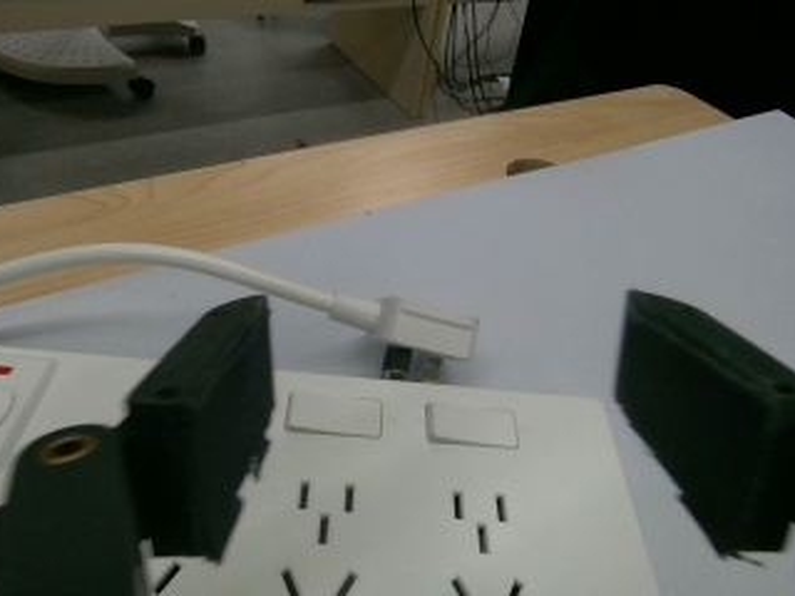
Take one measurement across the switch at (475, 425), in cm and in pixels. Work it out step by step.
Actual span ≈ 2.9 cm
Opposite edges: (427, 422), (514, 428)
Apparent span = √((514 − 427)² + (428 − 422)²) = 87 px
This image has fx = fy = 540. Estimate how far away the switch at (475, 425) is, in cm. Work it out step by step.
Distance from the camera = focal length × actual span ÷ apparent span = 540 × 2.9 ÷ 87 = 18.0 cm
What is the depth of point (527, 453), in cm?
17.0
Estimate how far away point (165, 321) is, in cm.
21.7
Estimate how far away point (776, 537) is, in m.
0.07
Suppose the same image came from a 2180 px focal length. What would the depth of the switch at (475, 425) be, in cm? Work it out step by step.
Distance from the camera = focal length × actual span ÷ apparent span = 2180 × 2.9 ÷ 87 = 72.7 cm
